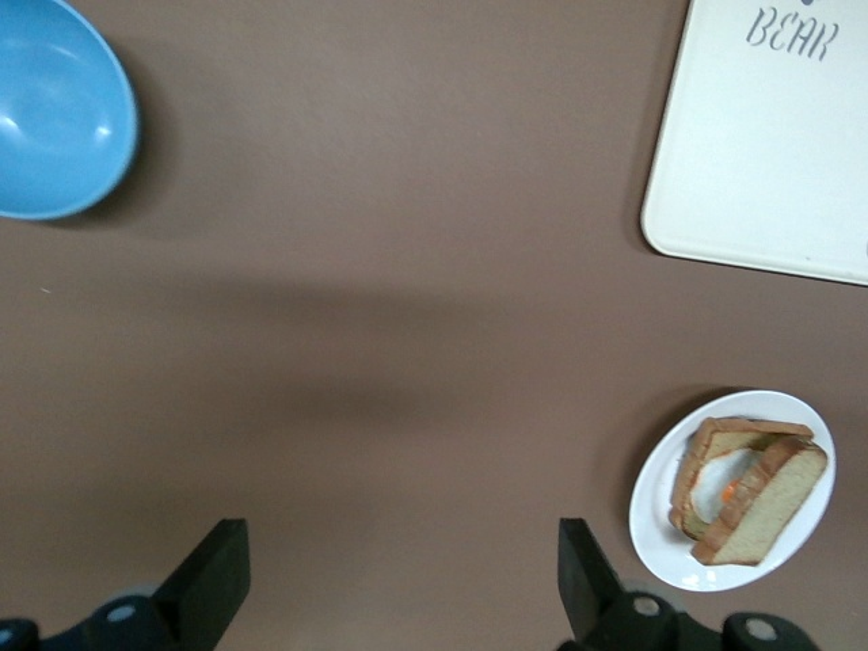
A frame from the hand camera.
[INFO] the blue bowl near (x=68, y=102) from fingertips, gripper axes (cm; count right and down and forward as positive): -23.4, -19.7, 19.7
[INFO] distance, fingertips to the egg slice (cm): 43.6
